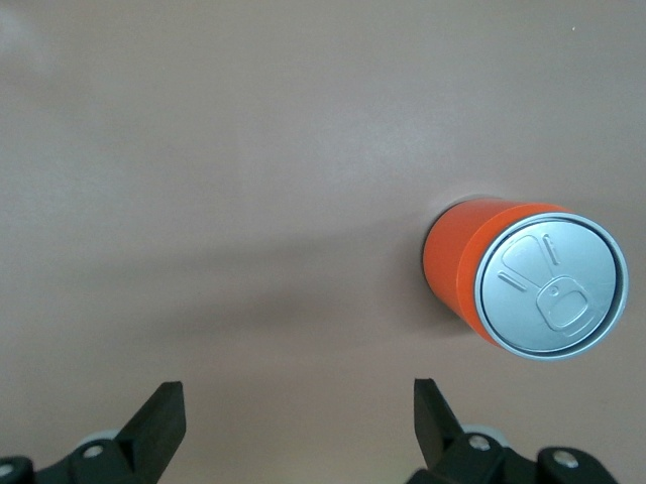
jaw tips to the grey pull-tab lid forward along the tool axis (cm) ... 25.2
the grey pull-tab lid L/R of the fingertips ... right
